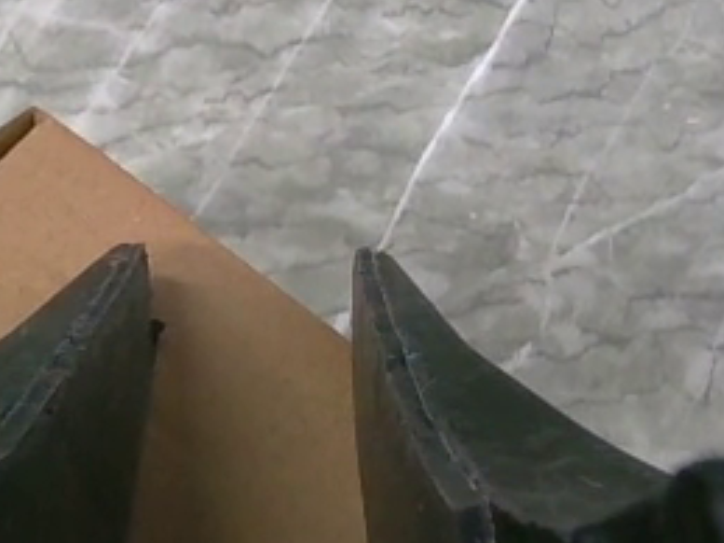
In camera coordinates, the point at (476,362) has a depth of 4in.
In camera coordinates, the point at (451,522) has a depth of 3in.
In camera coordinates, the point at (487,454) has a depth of 3in.
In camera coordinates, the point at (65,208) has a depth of 6in.
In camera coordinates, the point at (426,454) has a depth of 3in.
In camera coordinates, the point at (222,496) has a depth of 6in.
